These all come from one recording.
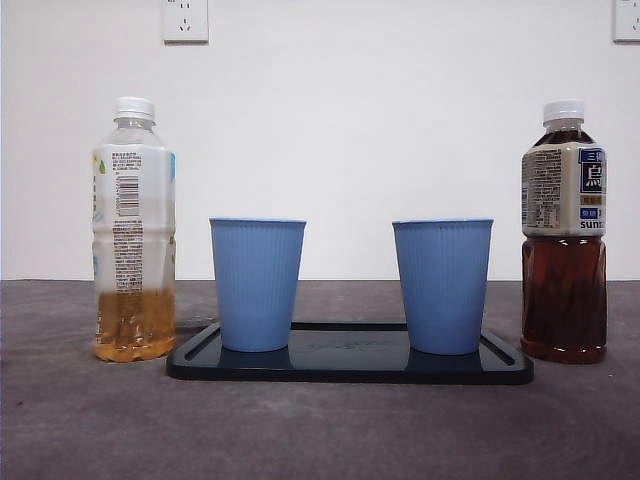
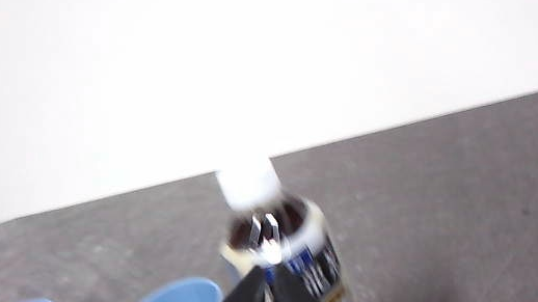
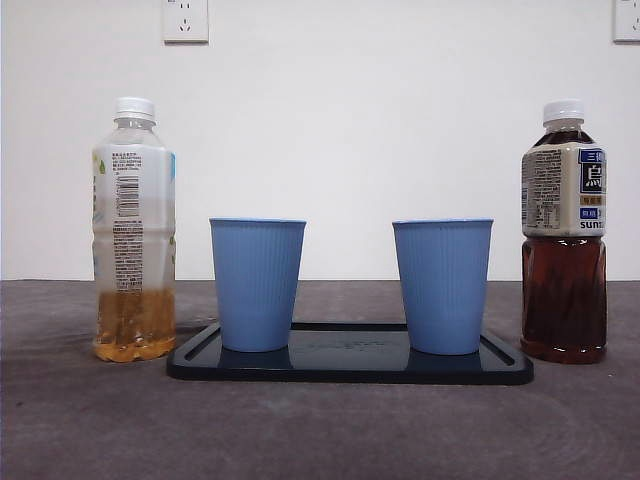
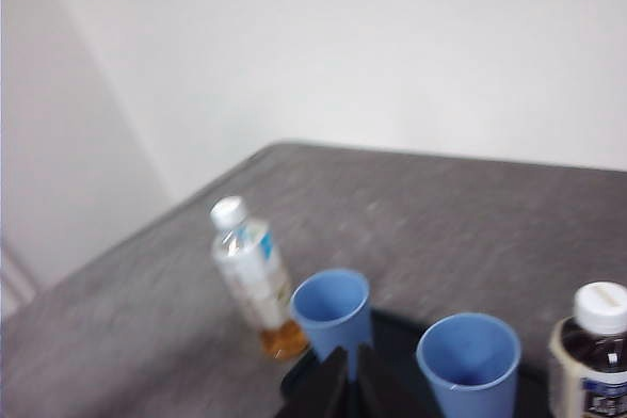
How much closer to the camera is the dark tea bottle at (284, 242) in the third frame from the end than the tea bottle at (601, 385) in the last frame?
5.4cm
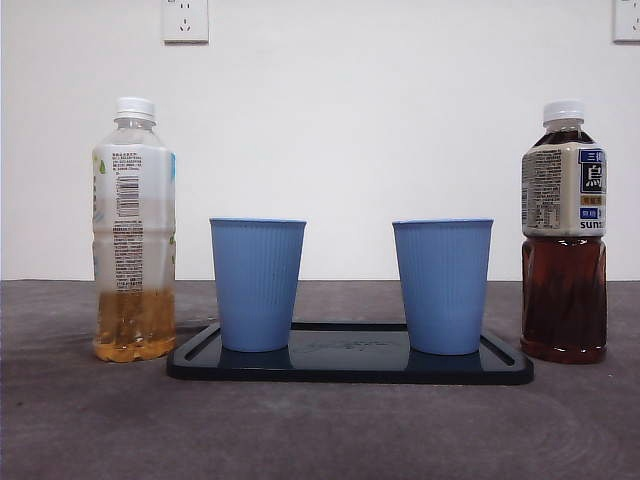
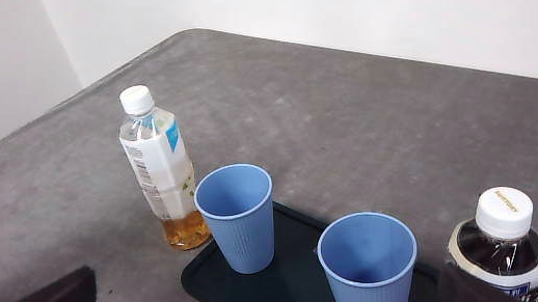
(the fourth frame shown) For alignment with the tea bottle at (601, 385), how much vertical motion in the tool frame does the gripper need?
11.5cm down
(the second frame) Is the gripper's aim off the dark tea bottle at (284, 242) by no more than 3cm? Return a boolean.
false
